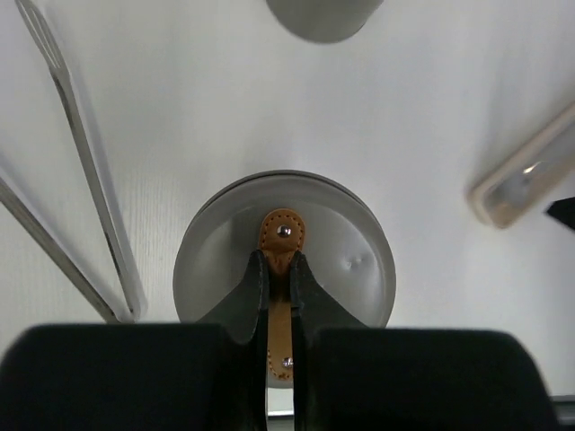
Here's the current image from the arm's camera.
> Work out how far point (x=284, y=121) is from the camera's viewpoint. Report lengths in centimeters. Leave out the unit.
31.5
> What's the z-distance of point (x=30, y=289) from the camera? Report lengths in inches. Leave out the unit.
11.6
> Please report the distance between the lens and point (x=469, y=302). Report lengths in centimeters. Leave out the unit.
37.1
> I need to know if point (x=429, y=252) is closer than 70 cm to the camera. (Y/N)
Y
